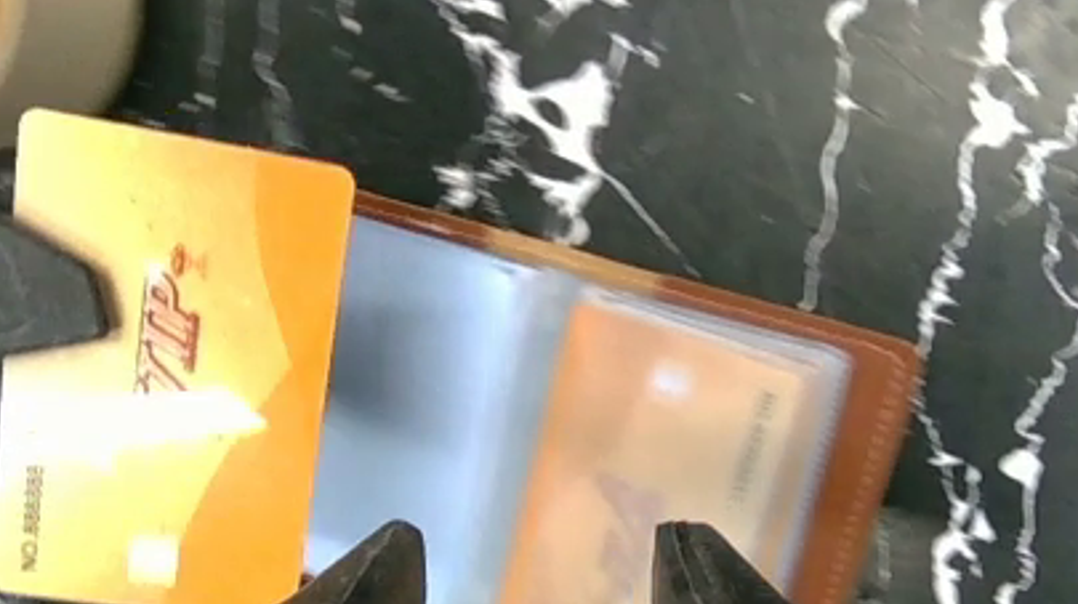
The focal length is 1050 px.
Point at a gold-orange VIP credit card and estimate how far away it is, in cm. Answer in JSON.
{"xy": [155, 440], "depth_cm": 18.1}
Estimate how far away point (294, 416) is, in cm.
18.3
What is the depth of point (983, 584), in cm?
22.0
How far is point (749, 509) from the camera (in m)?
0.22
